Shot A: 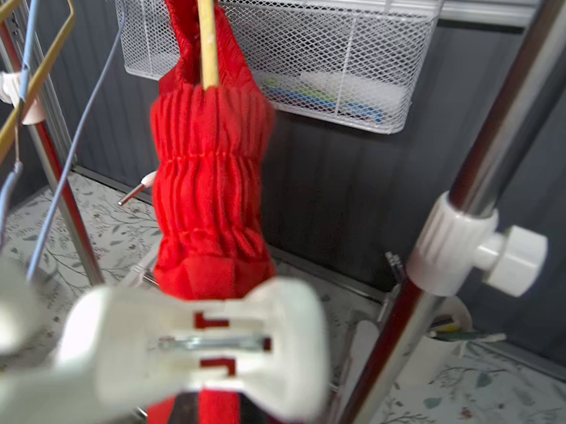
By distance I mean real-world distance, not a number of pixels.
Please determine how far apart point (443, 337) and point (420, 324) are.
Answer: Estimated: 28.7cm.
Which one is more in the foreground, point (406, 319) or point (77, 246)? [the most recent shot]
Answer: Closer: point (406, 319)
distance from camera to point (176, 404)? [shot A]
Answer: 7.1cm or so.
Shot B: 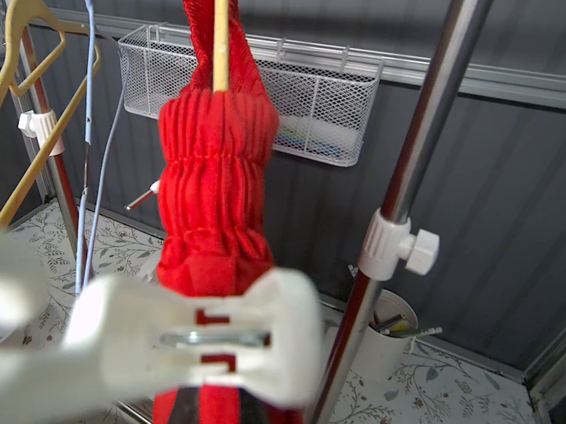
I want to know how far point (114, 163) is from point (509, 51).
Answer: That's roughly 78.0cm.
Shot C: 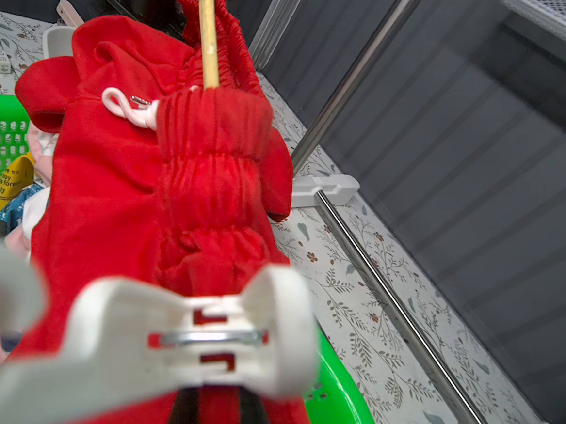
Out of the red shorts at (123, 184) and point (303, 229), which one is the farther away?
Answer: That's point (303, 229).
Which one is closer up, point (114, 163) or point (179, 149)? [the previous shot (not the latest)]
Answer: Point (179, 149) is closer.
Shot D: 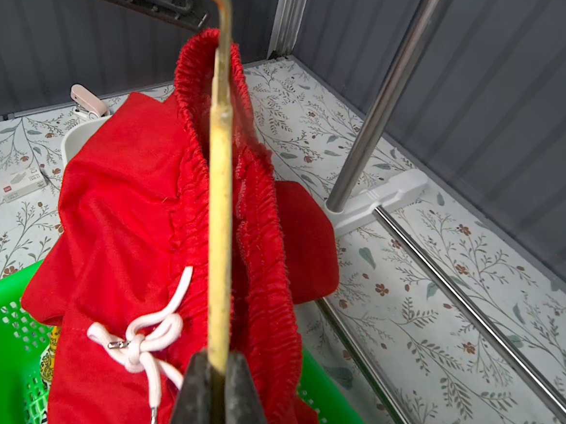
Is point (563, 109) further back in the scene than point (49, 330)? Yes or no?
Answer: yes
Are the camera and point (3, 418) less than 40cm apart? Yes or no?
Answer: yes
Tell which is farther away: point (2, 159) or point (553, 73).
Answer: Probably point (553, 73).
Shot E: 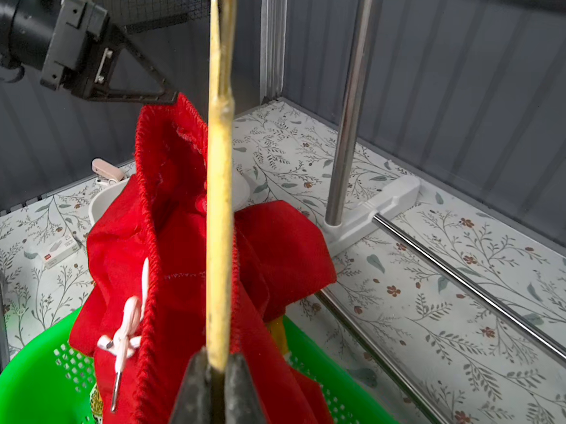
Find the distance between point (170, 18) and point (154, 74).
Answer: 31.6cm
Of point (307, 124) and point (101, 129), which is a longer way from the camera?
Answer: It would be point (307, 124).
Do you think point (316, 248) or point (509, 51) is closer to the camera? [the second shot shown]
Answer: point (509, 51)
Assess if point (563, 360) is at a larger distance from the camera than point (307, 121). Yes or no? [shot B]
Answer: yes
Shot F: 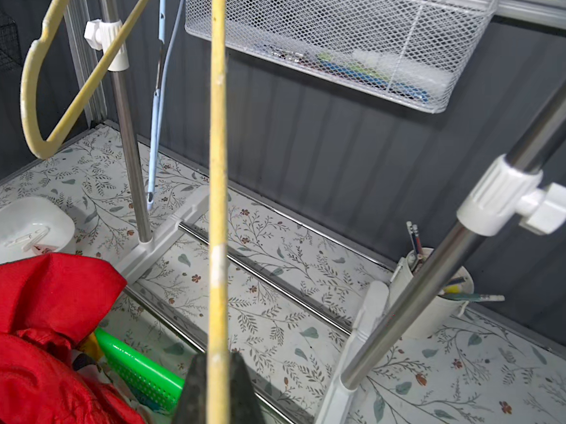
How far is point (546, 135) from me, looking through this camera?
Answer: That's 21.9cm.
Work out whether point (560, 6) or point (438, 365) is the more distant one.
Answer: Looks like point (438, 365).
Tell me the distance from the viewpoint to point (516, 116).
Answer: The camera is 50.7cm from point (516, 116).
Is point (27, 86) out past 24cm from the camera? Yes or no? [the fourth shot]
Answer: yes
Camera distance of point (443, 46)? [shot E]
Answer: Looks like 58.2cm.
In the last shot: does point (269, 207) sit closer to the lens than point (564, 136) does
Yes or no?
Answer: no
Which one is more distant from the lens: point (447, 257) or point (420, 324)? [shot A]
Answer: I think point (420, 324).
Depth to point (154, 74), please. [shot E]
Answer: 26.1cm or so.
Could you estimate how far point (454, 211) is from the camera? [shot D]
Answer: I'd estimate 58.3cm.
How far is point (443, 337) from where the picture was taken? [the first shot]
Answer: Around 47.0cm.
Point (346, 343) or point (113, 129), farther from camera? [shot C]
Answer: My answer is point (346, 343).
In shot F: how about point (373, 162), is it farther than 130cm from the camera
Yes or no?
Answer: no
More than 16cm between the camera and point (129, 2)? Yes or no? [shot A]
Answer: yes
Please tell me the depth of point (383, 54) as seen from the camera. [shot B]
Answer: It's about 48.2cm away.
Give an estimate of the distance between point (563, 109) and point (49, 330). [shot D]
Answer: Approximately 66.6cm.
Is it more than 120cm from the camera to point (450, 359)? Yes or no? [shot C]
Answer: no
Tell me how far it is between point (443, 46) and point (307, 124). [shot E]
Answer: ~29.9cm
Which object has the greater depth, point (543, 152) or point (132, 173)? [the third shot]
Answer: Point (543, 152).
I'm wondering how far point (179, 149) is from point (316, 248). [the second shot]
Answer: Looks like 61.6cm.
